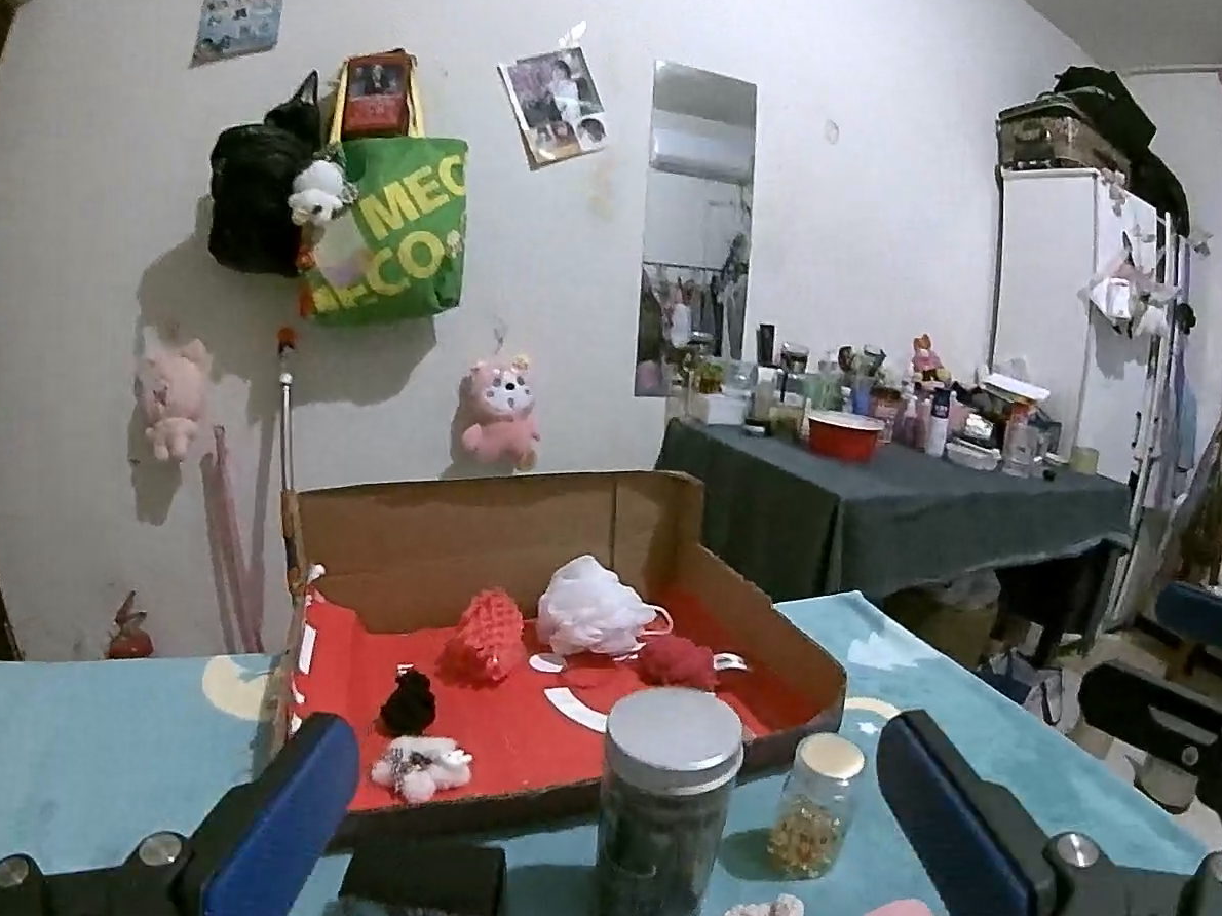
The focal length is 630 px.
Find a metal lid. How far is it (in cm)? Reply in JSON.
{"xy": [672, 731], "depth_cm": 24.3}
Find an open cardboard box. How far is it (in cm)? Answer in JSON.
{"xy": [806, 646], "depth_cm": 42.7}
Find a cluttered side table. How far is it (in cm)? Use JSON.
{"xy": [904, 512], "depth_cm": 100.6}
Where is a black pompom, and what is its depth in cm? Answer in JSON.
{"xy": [408, 704], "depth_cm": 40.0}
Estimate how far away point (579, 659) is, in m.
0.519
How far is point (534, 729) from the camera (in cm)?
42.3
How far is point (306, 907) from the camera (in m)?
0.257
